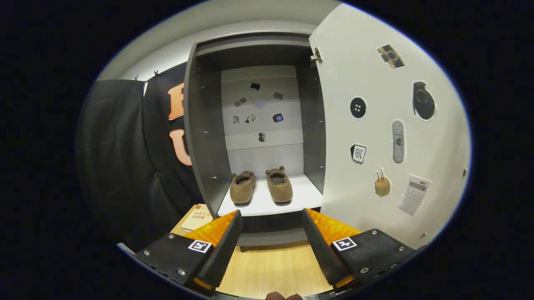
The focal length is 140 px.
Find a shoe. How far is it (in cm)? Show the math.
Position in the image: (280, 188)
Edges: (268, 188), (290, 182)
Span in pixels = √((290 - 268)² + (188 - 182)²) = 23 px
Actual span ≈ 6.8 cm
Distance = focal length × actual span / span in pixels = 140 × 6.8 / 23 = 41.4 cm
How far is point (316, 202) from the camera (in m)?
0.382
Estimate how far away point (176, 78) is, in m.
0.647
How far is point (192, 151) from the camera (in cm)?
28.7
